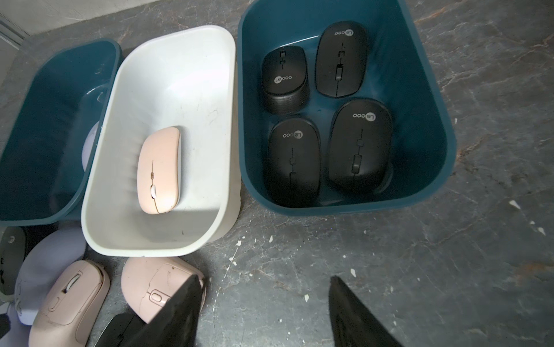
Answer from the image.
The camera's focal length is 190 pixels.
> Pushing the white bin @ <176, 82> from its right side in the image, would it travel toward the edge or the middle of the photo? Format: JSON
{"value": "the edge"}
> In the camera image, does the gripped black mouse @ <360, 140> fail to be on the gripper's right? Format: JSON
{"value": "no"}
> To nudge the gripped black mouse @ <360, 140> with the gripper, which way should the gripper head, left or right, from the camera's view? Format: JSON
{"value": "right"}
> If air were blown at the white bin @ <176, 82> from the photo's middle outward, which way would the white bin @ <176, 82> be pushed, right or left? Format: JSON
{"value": "left"}
